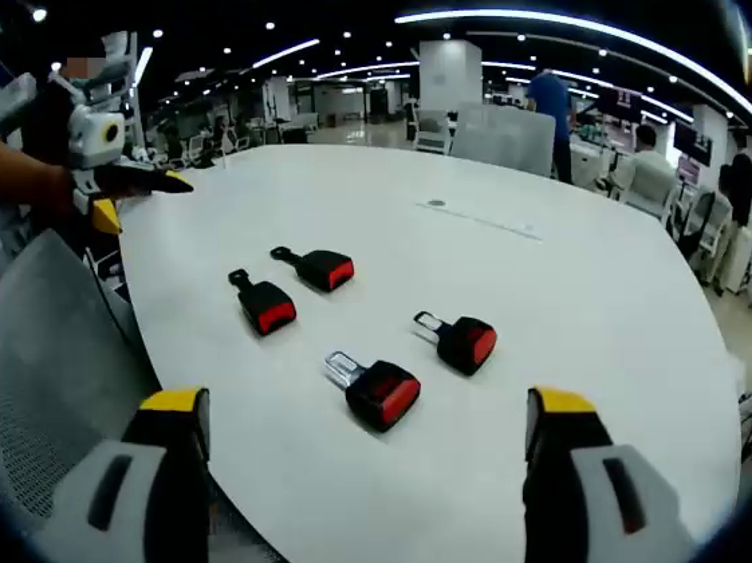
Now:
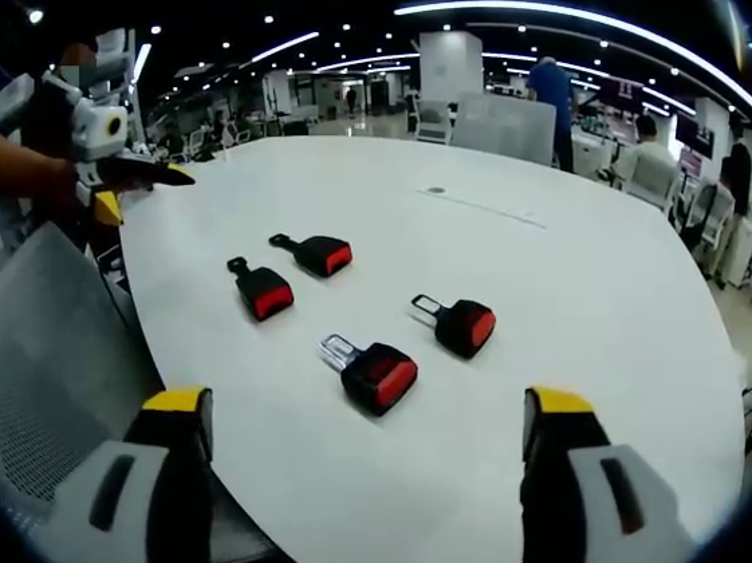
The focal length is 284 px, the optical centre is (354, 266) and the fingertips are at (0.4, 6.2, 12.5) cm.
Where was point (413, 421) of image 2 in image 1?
[415, 438]
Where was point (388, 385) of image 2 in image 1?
[392, 403]
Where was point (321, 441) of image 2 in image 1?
[325, 457]
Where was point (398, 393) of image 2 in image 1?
[402, 410]
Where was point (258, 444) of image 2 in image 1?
[262, 459]
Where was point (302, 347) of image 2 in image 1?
[306, 363]
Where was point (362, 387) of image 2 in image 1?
[366, 405]
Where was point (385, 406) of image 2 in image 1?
[389, 423]
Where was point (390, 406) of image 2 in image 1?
[394, 423]
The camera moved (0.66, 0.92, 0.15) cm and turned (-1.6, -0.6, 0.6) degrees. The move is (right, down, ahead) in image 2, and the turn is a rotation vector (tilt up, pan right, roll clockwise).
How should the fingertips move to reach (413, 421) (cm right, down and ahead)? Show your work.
Match in image 1: (415, 438)
Lens distortion: too large to triangulate
Depth ≈ 18.9 cm
Right of the camera ≈ 4.5 cm
Down from the camera ≈ 11.8 cm
From the fingertips = (right, down, depth) - fingertips = (4.5, 11.8, 18.9) - (0.4, 6.2, 12.5) = (4.1, 5.6, 6.4) cm
Between the fingers? no
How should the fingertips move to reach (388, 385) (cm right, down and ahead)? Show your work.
Match in image 1: (392, 403)
Lens distortion: small
Corrected for the turn = (392, 403) rotated by (1.6, 0.6, -0.6) degrees = (396, 393)
Parallax in x = 396 - 388 = 8 px, too small to triangulate
Depth ≈ 19.2 cm
Right of the camera ≈ 2.4 cm
Down from the camera ≈ 8.6 cm
From the fingertips = (right, down, depth) - fingertips = (2.4, 8.6, 19.2) - (0.4, 6.2, 12.5) = (2.0, 2.4, 6.7) cm
Between the fingers? no
